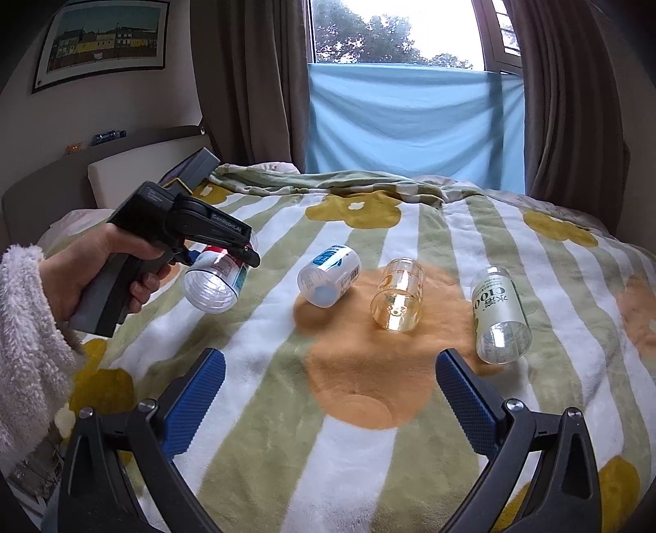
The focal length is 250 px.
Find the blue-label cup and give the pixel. [330, 275]
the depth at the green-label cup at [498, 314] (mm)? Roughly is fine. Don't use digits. Two hundred one millimetres
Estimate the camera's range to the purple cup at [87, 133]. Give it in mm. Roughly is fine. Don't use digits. Purple cup not found
